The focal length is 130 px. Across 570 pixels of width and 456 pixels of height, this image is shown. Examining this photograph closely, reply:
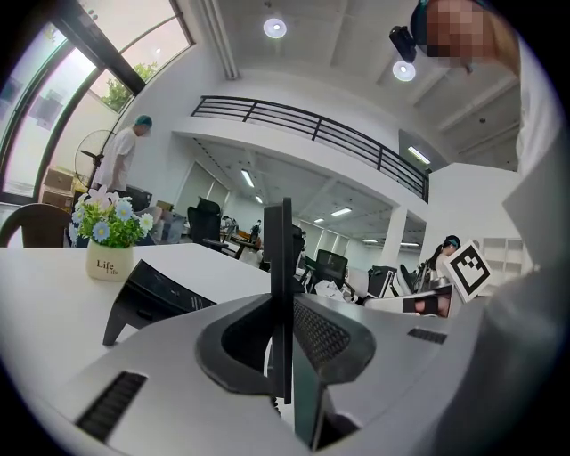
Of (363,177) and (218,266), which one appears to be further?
(363,177)

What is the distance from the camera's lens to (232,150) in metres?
3.04

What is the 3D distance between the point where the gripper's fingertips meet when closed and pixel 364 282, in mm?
2230

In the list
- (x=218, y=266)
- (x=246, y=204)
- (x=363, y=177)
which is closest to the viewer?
(x=218, y=266)

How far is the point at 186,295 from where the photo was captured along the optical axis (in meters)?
0.20

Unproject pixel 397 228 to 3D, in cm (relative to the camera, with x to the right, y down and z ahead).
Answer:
(229.8, -0.1, 217.5)

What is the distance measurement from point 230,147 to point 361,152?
3.01 metres

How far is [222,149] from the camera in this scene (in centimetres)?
309.5

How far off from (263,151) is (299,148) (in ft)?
2.30

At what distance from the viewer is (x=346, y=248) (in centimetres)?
473.6

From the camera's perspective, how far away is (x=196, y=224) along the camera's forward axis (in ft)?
3.95

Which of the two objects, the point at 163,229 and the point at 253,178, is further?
the point at 253,178

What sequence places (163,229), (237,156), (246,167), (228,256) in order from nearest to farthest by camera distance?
(228,256) < (163,229) < (237,156) < (246,167)

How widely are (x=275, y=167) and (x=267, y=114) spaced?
127.1 cm

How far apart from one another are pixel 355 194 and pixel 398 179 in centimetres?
108.9

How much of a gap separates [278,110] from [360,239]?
15.798 feet

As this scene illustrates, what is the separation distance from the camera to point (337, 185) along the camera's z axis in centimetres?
295.1

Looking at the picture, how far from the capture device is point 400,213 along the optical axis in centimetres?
218.9

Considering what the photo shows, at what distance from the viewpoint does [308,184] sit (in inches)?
136.66

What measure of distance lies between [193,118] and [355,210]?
16.261ft

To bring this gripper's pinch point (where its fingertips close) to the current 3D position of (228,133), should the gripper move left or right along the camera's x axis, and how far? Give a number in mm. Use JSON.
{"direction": "left", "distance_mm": 1025}

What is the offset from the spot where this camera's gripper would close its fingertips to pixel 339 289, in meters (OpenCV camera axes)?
(0.788, 0.772, 1.549)

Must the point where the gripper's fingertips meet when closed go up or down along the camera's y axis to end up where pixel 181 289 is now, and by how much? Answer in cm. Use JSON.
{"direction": "down", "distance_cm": 6.1}

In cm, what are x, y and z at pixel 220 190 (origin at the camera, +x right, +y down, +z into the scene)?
(-244.4, -154.8, 504.8)

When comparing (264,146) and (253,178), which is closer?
(264,146)

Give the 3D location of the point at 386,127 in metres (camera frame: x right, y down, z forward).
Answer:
(2.724, -2.602, 2.447)

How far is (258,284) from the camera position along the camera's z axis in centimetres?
54.5
